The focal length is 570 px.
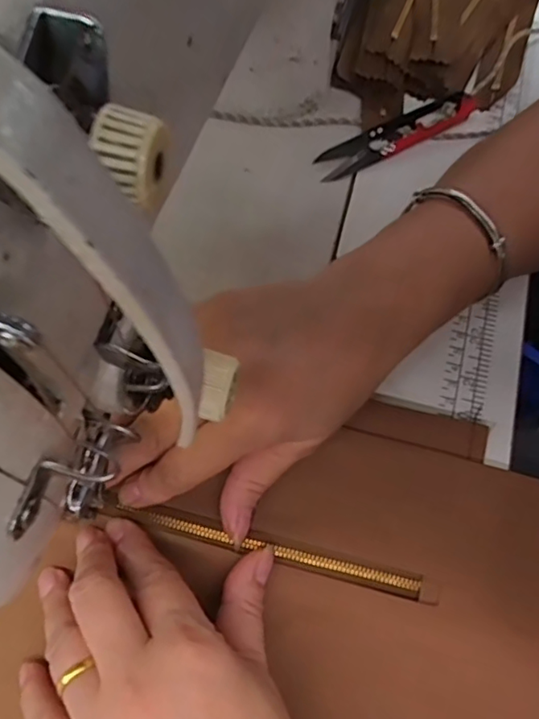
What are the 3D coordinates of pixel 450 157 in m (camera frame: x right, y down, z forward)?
(0.115, -0.126, 0.374)

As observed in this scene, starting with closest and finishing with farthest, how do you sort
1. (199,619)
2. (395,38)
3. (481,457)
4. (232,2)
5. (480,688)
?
(232,2) < (199,619) < (480,688) < (481,457) < (395,38)

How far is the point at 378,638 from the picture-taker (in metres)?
0.251

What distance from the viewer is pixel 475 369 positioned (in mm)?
309

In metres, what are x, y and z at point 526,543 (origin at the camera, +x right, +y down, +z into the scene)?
(0.124, 0.089, 0.268)

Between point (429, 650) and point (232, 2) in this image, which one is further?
point (429, 650)

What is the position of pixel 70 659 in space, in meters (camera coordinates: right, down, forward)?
(-0.076, 0.114, 0.208)

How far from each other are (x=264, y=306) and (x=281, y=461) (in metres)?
0.071

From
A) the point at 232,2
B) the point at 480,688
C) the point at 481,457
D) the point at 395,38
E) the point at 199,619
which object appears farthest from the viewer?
the point at 395,38

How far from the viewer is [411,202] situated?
297 mm

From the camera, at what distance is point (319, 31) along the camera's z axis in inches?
13.03

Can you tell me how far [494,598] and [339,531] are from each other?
0.252 feet

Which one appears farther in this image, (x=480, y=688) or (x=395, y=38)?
(x=395, y=38)

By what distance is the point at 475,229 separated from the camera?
0.270 metres

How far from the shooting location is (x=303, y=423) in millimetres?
243

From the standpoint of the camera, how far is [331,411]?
0.249 meters

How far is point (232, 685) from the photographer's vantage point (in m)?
0.194

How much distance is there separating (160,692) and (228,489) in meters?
0.091

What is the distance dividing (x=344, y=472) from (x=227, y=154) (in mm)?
210

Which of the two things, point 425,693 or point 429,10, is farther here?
point 429,10

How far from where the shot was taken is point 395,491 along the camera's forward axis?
27.7cm

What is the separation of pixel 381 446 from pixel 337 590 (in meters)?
0.073

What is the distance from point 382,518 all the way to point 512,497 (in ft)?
0.217
